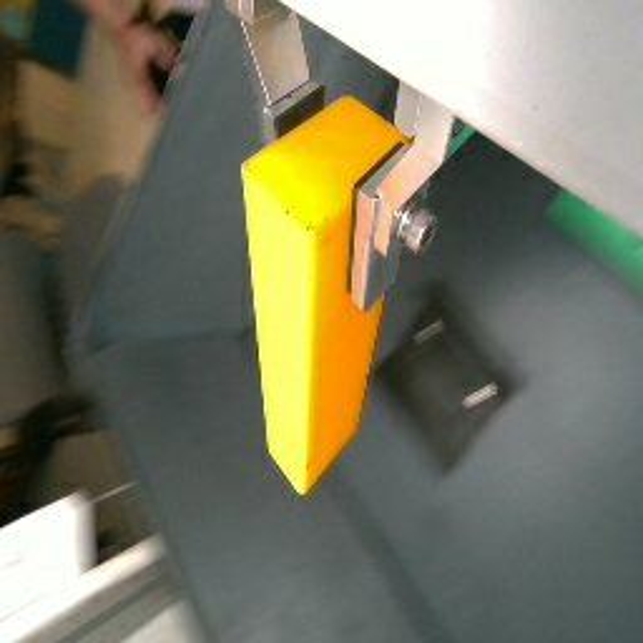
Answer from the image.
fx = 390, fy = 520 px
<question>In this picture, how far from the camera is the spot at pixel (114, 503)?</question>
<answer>Approximately 190.8cm.</answer>
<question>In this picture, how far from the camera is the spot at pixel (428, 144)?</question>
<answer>Approximately 10.8cm.</answer>
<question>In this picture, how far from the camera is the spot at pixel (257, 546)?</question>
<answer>Approximately 47.7cm.</answer>
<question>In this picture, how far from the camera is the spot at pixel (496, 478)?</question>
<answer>Approximately 42.4cm.</answer>
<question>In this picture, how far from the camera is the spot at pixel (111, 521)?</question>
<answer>Approximately 190.8cm.</answer>
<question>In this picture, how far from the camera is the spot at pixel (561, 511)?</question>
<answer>Approximately 39.3cm.</answer>
